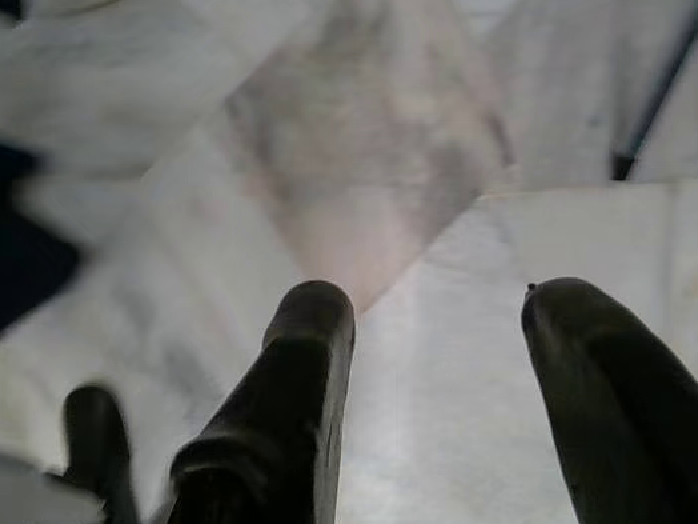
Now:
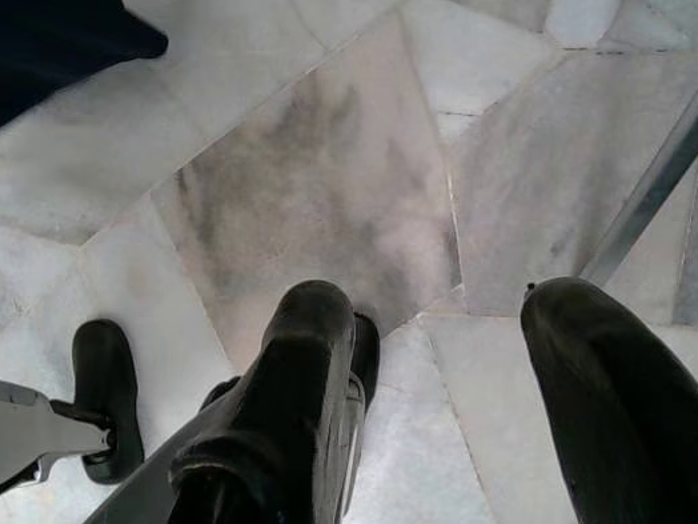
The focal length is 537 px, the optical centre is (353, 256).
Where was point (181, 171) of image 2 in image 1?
[231, 97]
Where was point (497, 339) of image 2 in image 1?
[556, 210]
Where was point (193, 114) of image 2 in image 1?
[236, 42]
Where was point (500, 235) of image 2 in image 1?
[541, 116]
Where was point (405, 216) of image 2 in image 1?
[452, 110]
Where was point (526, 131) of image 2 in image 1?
[548, 21]
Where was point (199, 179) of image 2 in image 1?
[249, 102]
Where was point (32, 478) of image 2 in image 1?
moved
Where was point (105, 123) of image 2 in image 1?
[149, 61]
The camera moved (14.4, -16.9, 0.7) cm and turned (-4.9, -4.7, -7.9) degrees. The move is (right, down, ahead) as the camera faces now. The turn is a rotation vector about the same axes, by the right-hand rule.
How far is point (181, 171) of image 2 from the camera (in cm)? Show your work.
In image 1: (231, 97)
Lens distortion: small
With the camera's turn undone = (231, 97) rotated by (4.9, 4.7, 7.9) degrees = (300, 36)
Shift in y = 36 - 171 = -135 px
Pixels from centre = 36 - 256 = -220 px
Depth = (focal length × move down - pixels from centre × move ahead) / shift = (537 × (-16.9) - (-220) × 0.7) / (-135) = (-9075.3 - (-154)) / (-135) = -8921.3 / (-135) = 66.1 cm
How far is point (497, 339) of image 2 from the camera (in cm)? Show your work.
In image 1: (556, 210)
Lens distortion: small
With the camera's turn undone = (556, 210) rotated by (4.9, 4.7, 7.9) degrees = (618, 194)
Shift in y = 194 - 339 = -145 px
Pixels from centre = 194 - 256 = -62 px
Depth = (focal length × move down - pixels from centre × move ahead) / shift = (537 × (-16.9) - (-62) × 0.7) / (-145) = (-9075.3 - (-43.4)) / (-145) = -9031.9 / (-145) = 62.3 cm
